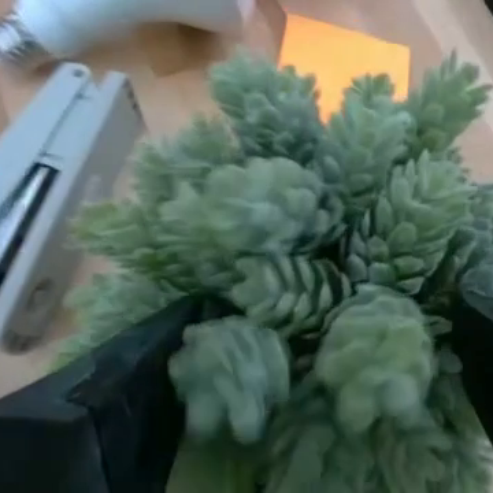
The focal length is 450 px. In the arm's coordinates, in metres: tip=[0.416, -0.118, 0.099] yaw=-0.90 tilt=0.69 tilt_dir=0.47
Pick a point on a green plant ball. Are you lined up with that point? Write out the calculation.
Green plant ball: at (327, 274)
Where the gripper would land if it went straight down: (331, 322)
Gap right in the picture ~ -0.003 m
Gap up in the picture ~ 0.009 m
Picture right, in the arm's axes = (cos(yaw), sin(yaw)) = (cos(-0.90), sin(-0.90)) = (0.622, -0.783)
Picture up, in the arm's axes = (-sin(yaw), cos(yaw)) = (0.783, 0.622)
Move = gap right * picture right + gap up * picture up = -0.003 * (0.622, -0.783) + 0.009 * (0.783, 0.622) = (0.005, 0.008) m
Target = tip + move = (0.416, -0.118) + (0.005, 0.008) = (0.421, -0.110) m
Distance to move = sqrt(0.005**2 + 0.008**2) = 0.009 m
Lined up (within 0.02 m)? 0.009 < 0.02, so yes
